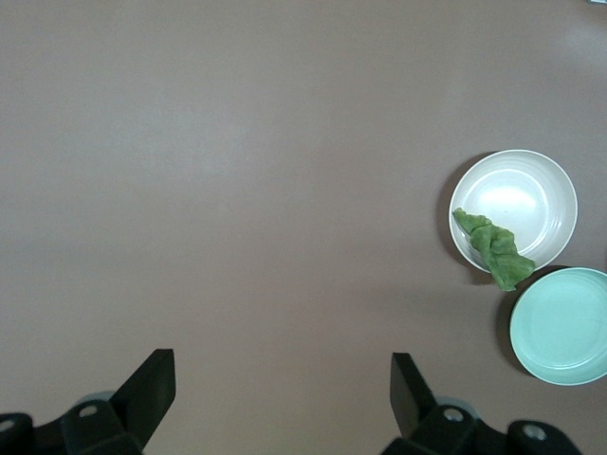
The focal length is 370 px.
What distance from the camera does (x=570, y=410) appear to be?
630 mm

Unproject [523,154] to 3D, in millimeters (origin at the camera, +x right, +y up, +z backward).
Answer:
(334, 120, -562)

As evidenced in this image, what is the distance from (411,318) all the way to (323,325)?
14.7 centimetres

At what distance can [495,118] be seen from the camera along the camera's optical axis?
0.575m

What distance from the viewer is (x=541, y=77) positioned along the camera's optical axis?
22.30 inches

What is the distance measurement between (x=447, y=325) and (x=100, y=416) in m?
0.602

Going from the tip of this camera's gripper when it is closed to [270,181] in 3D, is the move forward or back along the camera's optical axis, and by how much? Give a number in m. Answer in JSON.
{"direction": "forward", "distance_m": 0.429}

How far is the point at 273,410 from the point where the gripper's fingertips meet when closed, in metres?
0.540

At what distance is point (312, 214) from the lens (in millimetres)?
599

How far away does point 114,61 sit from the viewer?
0.576 metres

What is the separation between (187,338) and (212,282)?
0.109m

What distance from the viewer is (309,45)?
568 millimetres

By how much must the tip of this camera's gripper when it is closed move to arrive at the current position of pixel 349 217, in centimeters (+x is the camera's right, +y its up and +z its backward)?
(8.0, 8.5, -43.4)

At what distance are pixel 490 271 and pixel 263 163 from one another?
1.289 ft

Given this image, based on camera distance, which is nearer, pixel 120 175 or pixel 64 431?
pixel 64 431

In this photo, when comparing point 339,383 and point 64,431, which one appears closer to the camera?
point 64,431

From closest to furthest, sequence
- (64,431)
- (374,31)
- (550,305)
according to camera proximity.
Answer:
1. (64,431)
2. (374,31)
3. (550,305)

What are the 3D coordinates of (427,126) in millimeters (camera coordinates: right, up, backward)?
(191, 166, -579)

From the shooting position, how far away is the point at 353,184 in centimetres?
59.2

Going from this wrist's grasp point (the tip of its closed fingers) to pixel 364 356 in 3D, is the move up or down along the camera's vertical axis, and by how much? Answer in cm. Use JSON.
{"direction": "down", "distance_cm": 15.1}

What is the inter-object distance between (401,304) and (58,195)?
0.598 metres

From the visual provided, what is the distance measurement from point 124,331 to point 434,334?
530 mm

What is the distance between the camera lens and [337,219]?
0.599m

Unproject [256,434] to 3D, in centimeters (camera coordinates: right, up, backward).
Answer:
(-8.8, -35.9, -64.5)

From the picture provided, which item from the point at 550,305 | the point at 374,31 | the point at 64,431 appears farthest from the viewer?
the point at 550,305

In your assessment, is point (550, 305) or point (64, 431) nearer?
point (64, 431)

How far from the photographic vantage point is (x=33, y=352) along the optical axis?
0.636 meters
